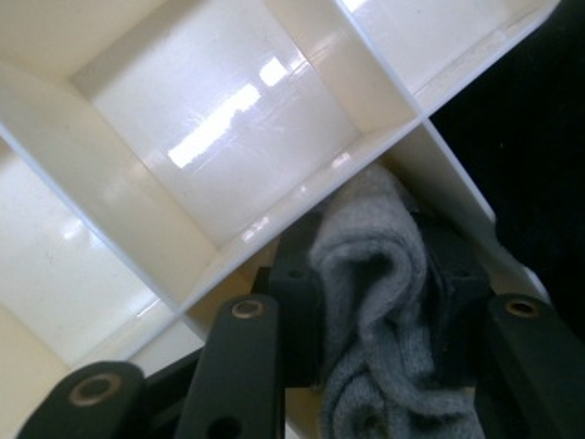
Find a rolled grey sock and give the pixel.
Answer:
(375, 321)

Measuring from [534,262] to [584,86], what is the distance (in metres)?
0.03

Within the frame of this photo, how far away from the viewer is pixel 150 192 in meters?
0.11

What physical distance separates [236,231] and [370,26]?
0.07 metres

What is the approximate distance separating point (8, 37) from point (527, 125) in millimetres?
105

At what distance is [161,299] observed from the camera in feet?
0.24

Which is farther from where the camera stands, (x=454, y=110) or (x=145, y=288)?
(x=145, y=288)

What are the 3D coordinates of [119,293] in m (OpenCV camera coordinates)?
(-0.050, 0.022, 0.120)

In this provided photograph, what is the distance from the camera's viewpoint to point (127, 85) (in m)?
0.11

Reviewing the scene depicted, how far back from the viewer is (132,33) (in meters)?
0.11

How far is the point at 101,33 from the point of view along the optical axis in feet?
0.34

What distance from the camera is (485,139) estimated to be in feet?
0.27

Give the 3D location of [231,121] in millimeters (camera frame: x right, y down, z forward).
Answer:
(-17, -28, 114)

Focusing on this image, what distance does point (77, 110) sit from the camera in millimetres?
102

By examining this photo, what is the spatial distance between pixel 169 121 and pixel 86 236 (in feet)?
0.13

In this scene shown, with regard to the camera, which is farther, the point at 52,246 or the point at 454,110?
the point at 52,246

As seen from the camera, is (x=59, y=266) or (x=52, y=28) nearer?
(x=52, y=28)

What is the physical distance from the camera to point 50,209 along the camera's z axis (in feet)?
0.38
